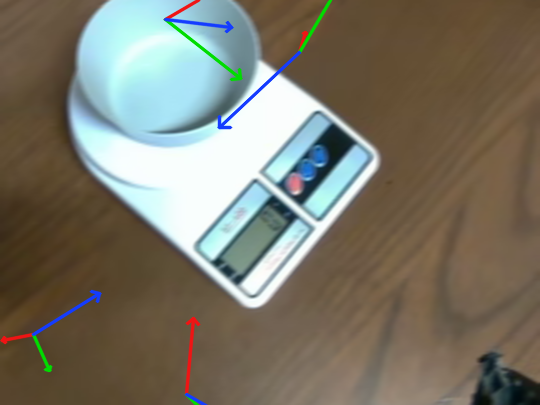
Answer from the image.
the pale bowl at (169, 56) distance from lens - 404 millimetres.
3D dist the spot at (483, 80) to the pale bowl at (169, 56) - 256 millimetres.
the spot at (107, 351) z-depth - 371 millimetres.
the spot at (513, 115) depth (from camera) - 457 millimetres.
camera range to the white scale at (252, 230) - 389 millimetres.
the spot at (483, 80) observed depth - 466 millimetres.
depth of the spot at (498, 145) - 447 millimetres.
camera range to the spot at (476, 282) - 409 millimetres.
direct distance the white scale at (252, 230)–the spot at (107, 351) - 132 millimetres.
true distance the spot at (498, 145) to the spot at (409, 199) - 87 millimetres.
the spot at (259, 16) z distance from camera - 472 millimetres.
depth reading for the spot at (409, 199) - 426 millimetres.
